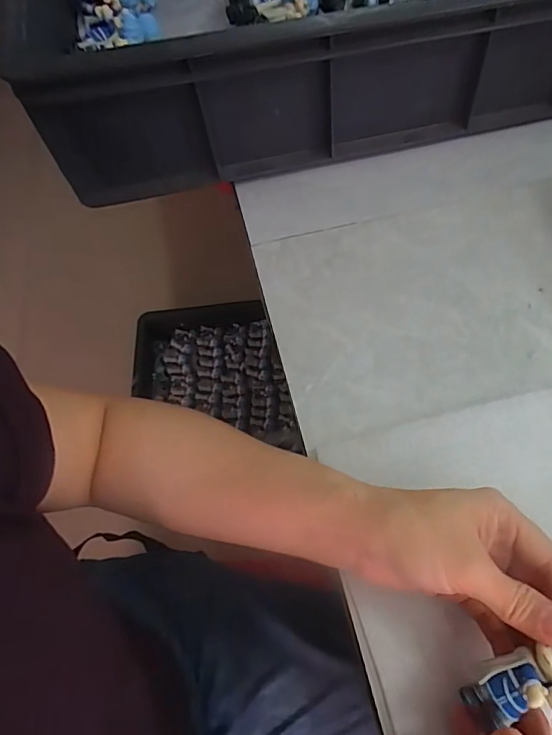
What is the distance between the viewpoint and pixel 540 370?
0.319m

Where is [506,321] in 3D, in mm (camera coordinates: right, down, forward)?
(181, -36, 345)

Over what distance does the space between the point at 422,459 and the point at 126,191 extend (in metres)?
0.331

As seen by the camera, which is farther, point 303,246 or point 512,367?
point 303,246

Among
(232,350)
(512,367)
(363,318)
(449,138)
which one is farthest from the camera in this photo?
(232,350)

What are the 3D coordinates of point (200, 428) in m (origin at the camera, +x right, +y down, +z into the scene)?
(-0.042, 0.038, 0.303)

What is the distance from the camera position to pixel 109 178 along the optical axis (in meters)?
0.419

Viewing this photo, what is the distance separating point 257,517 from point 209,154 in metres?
0.310

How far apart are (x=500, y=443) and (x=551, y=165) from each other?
0.992ft

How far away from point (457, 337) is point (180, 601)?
32.1 cm

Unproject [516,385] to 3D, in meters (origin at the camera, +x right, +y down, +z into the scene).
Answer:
(0.172, 0.012, 0.313)

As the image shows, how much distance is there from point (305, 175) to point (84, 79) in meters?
0.185

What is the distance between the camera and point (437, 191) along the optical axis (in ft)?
1.363

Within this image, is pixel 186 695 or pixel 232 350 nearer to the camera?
pixel 186 695

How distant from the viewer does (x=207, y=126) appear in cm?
39.6

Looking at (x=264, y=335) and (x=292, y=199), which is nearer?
(x=292, y=199)

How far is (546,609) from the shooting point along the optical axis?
0.644 feet

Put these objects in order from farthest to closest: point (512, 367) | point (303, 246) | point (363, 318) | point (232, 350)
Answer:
point (232, 350) > point (303, 246) > point (363, 318) > point (512, 367)

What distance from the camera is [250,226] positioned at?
1.394ft

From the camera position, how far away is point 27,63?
0.343m

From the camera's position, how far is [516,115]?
0.446 metres

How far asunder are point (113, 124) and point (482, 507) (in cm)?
37.1

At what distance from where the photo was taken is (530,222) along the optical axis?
39.2cm
